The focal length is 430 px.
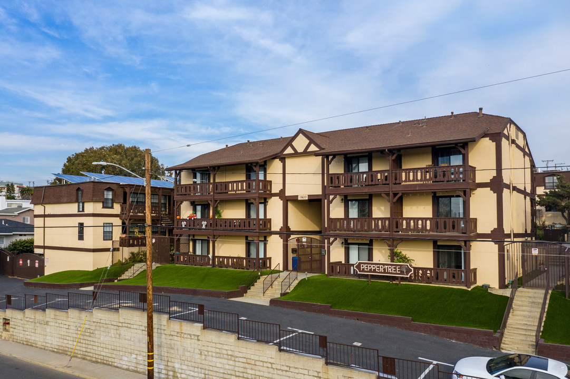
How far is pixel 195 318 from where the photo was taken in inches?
877

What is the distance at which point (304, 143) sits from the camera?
112 feet

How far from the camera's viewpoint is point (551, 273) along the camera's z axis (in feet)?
82.6

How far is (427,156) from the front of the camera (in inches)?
1133

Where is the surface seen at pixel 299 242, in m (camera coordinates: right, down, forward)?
(1.16, 4.36, 35.03)

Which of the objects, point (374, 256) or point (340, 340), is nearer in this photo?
point (340, 340)

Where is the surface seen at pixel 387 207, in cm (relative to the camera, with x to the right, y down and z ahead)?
(717, 123, 3002)

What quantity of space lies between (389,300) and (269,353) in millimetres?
9705

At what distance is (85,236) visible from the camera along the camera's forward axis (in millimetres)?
42656

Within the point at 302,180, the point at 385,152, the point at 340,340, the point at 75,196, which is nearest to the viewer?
the point at 340,340

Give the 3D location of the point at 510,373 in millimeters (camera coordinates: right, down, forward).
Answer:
(7419, 6076, 14148)

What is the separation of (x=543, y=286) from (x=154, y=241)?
107 feet

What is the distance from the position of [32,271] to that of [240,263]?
26199 millimetres

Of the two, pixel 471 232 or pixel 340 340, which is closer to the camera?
pixel 340 340

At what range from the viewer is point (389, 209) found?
2881 cm

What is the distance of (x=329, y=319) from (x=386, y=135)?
14.6m

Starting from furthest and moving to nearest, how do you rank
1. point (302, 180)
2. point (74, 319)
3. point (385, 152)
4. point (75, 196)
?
point (75, 196)
point (302, 180)
point (385, 152)
point (74, 319)

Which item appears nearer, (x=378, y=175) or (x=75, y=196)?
(x=378, y=175)

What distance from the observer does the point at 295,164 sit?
115 ft

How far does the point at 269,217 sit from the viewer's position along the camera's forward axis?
119ft

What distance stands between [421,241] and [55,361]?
22.8m

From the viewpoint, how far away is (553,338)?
715 inches

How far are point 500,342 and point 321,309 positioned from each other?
936cm
